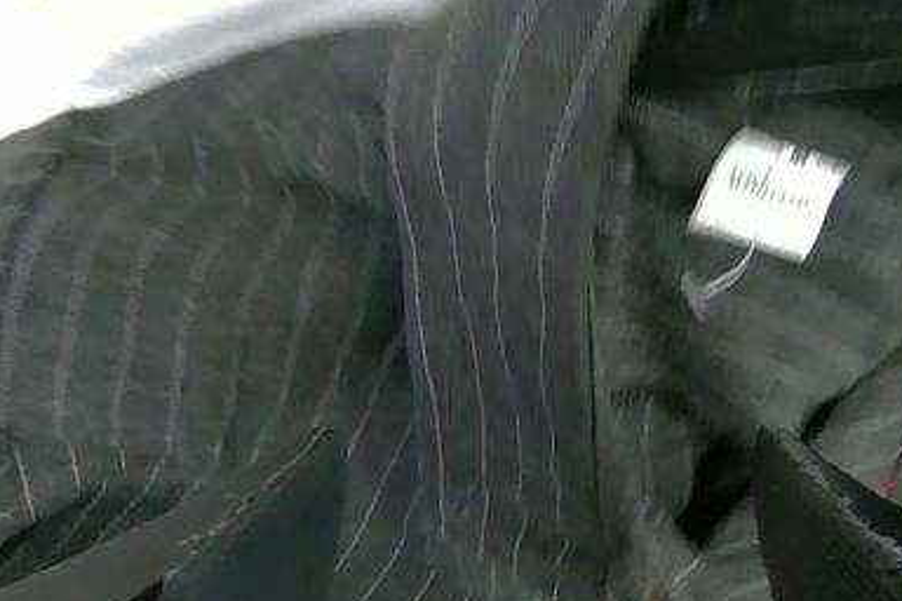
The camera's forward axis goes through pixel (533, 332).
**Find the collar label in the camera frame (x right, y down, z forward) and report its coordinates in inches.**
(1.7, -1.0, 6.5)

